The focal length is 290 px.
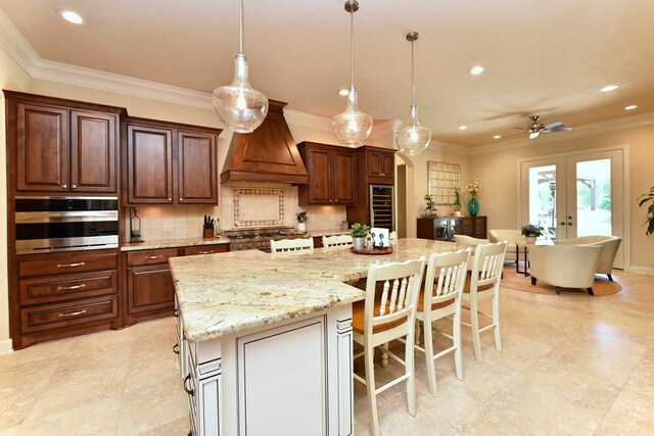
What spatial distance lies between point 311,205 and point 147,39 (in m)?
2.91

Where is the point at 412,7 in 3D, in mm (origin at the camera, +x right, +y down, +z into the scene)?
(677, -1669, 2273)

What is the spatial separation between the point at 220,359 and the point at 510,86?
4499 millimetres

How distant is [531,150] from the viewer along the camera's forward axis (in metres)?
6.40

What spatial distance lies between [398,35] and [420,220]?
13.6 feet

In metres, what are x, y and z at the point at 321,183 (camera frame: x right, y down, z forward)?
(-0.09, -0.55, 4.53)

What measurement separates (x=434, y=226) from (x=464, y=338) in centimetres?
343

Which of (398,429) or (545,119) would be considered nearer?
(398,429)

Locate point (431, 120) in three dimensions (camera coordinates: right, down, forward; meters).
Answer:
(1.91, -1.77, 5.22)

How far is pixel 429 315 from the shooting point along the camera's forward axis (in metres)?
1.87

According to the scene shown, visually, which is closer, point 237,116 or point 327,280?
point 327,280

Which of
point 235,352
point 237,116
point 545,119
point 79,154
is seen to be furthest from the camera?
point 545,119

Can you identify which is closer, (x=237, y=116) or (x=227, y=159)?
(x=237, y=116)

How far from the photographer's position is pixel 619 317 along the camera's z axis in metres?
3.19

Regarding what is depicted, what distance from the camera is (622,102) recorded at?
4.39 metres

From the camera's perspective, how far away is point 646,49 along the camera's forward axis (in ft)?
9.51

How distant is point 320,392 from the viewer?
4.12 ft

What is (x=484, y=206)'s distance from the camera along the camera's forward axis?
732 cm

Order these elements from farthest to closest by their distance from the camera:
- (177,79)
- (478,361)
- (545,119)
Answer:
(545,119) > (177,79) > (478,361)

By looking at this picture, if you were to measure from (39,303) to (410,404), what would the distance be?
332cm

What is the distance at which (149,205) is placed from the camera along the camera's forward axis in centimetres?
340

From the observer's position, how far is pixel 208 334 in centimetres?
87

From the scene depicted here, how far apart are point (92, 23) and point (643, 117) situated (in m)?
7.89
